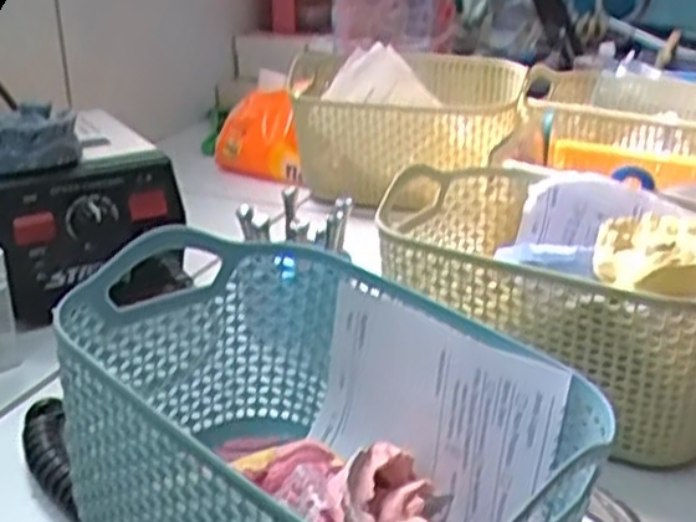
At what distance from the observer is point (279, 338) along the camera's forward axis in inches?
14.52

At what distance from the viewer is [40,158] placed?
1.532 feet

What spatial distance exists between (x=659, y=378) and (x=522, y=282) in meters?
0.063

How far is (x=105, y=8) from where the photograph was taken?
77.7cm

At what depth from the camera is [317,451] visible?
32.5 cm

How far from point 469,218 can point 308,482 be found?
0.207 m

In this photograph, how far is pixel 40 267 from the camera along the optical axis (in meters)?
0.479

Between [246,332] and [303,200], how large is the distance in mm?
298

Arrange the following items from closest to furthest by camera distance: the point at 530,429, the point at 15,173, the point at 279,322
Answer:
the point at 530,429, the point at 279,322, the point at 15,173

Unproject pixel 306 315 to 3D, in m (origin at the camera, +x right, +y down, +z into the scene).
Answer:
(-0.016, 0.021, 0.362)

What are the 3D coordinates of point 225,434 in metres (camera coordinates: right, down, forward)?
(-0.049, 0.069, 0.367)

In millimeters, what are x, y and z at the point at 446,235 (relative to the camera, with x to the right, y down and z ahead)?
(52, -13, 475)

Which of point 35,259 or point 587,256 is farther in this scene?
point 35,259

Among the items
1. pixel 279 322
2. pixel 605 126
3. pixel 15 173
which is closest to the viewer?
pixel 279 322

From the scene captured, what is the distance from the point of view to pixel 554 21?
0.929 m

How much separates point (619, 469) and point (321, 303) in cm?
13.8

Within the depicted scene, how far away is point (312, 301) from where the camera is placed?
0.359 m

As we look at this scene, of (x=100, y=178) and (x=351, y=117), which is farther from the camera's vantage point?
(x=351, y=117)

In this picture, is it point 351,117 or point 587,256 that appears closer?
point 587,256

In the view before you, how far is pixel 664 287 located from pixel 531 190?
0.114 metres

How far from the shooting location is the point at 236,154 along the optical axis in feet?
2.326

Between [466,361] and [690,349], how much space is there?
9.2 cm

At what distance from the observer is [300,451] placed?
326mm
